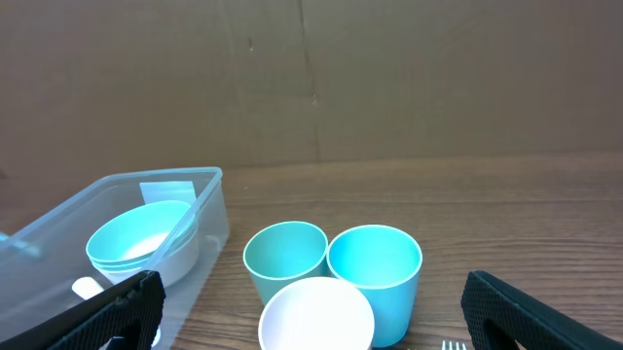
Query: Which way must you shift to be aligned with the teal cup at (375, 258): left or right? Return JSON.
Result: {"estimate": "right"}
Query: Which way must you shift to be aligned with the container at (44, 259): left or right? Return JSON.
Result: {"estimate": "left"}
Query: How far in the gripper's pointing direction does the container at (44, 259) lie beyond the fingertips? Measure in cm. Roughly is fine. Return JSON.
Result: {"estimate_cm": 20}
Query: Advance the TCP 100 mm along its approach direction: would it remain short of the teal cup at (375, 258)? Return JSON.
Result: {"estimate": true}
